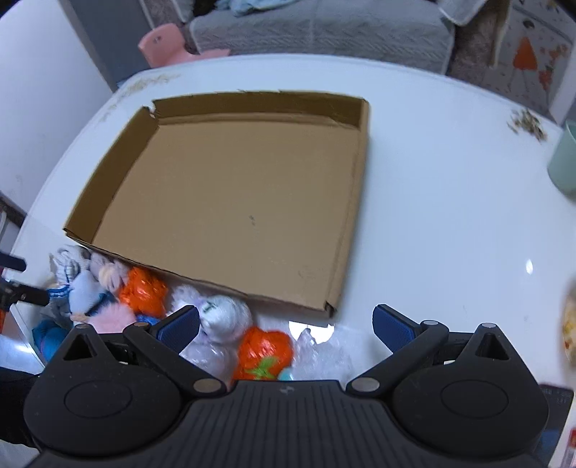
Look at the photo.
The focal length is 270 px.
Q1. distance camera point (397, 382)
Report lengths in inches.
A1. 2.4

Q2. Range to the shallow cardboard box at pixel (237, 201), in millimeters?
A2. 265

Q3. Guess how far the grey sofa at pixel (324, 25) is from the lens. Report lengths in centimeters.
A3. 65.6

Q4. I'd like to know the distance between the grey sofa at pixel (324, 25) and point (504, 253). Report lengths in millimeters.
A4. 867

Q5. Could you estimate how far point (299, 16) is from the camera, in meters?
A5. 0.644

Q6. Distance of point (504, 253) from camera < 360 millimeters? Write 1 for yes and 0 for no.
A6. 1

